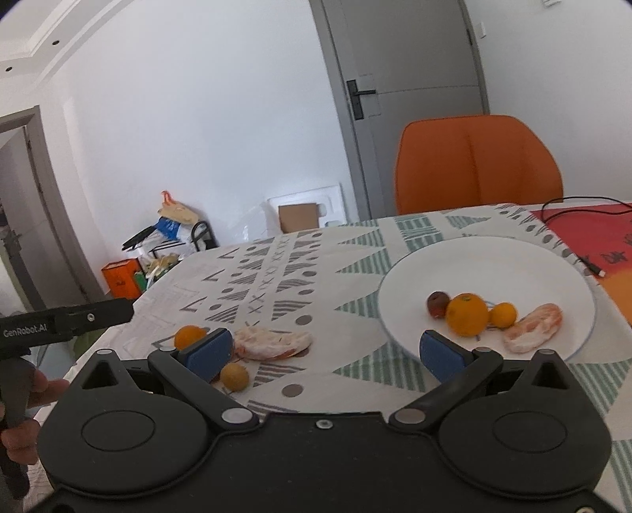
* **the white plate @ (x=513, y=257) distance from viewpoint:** 276 mm
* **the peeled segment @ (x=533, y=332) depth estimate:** 185 mm
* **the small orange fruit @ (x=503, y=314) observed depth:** 216 mm
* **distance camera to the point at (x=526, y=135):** 600 mm
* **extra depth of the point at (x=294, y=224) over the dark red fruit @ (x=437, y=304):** 1522 mm
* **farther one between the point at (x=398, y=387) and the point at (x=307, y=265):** The point at (x=307, y=265)
